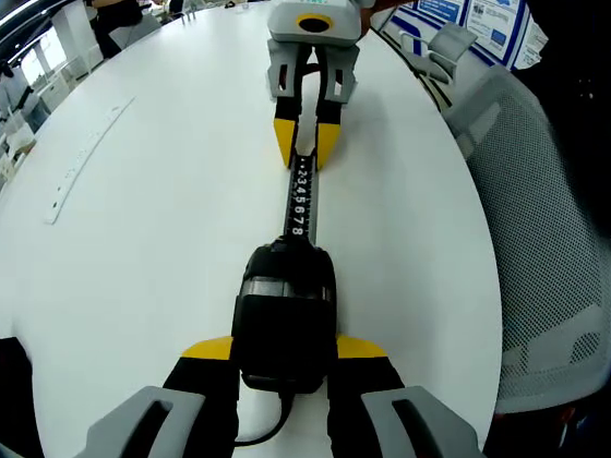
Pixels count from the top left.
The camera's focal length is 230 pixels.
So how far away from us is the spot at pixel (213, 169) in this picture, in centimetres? 23.8 centimetres.
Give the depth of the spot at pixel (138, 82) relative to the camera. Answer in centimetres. 37.7 centimetres.
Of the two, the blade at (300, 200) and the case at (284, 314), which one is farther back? The blade.
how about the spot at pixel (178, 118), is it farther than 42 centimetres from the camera No.
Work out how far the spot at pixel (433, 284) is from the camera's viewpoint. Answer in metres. 0.194 metres.
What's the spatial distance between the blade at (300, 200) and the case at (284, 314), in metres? 0.140 metres.
